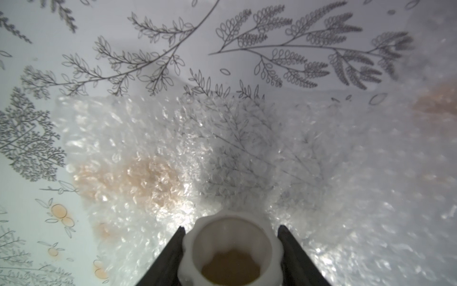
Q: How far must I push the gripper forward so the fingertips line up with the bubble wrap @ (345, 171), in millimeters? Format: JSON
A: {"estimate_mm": 19}
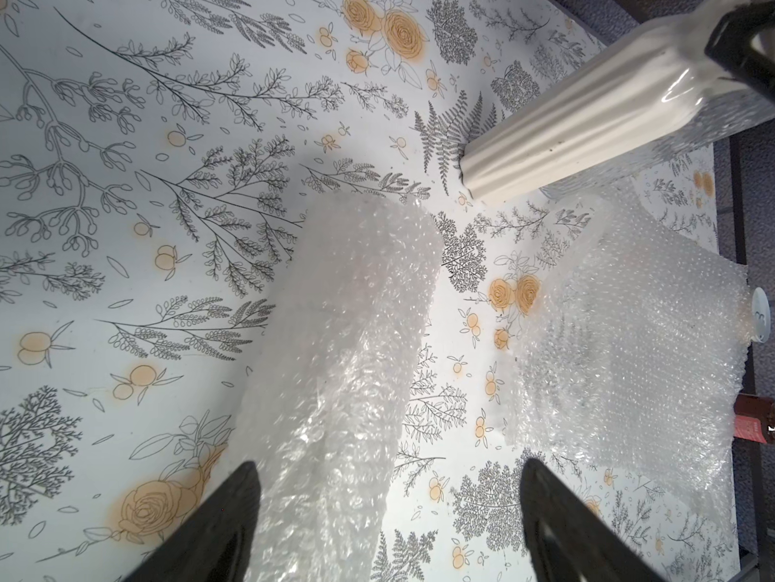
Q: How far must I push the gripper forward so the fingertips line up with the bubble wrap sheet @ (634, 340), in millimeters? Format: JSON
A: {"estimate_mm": 280}
